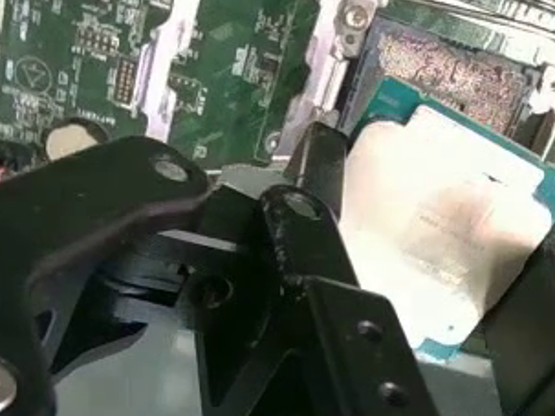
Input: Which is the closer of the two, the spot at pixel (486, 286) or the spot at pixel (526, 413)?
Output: the spot at pixel (526, 413)
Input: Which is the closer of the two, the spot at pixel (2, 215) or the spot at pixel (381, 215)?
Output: the spot at pixel (2, 215)
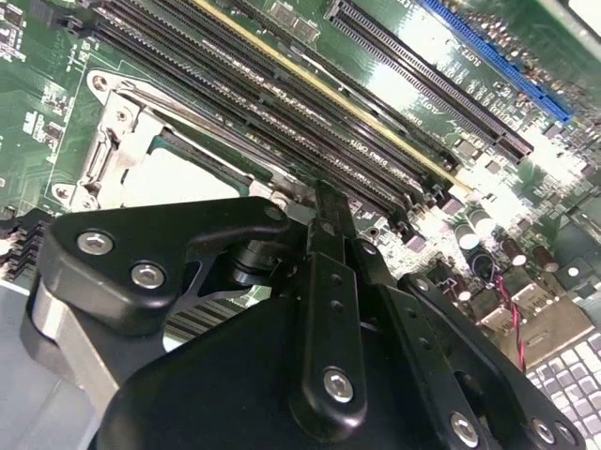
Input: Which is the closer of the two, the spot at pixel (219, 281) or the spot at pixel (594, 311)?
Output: the spot at pixel (219, 281)
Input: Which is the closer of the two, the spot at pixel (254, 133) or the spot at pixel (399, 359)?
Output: the spot at pixel (399, 359)
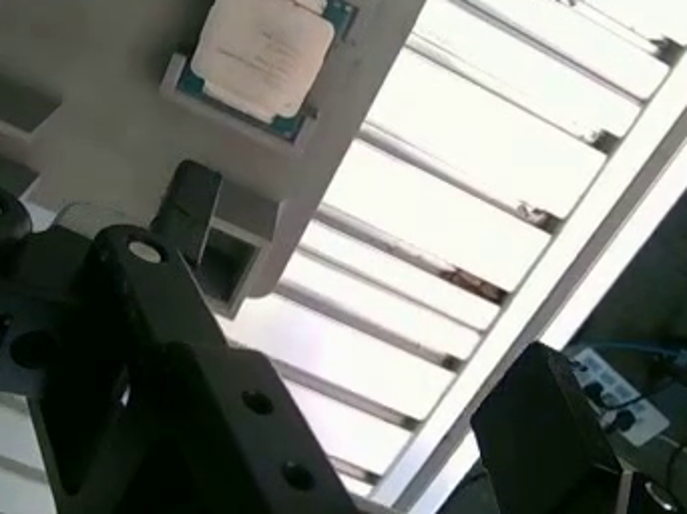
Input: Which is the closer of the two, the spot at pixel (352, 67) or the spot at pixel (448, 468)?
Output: the spot at pixel (352, 67)
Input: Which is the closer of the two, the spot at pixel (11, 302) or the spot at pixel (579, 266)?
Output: the spot at pixel (11, 302)
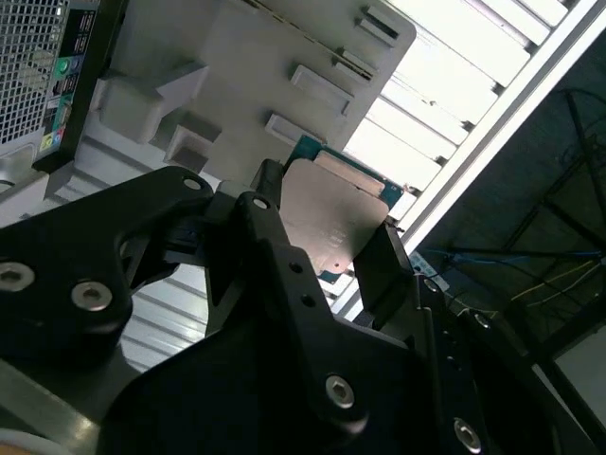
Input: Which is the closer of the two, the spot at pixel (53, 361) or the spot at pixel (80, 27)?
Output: the spot at pixel (53, 361)
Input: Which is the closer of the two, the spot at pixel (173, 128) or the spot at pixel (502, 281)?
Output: the spot at pixel (173, 128)
